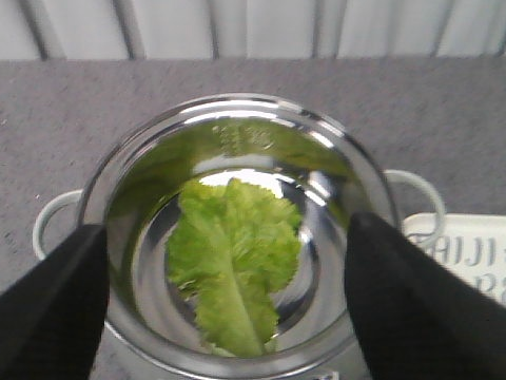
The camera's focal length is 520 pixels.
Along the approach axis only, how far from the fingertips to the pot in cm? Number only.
32.7
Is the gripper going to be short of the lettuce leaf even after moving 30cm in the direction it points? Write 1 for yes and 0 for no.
0
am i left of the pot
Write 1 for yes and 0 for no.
1
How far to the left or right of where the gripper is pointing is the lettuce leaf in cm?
right by 1.1
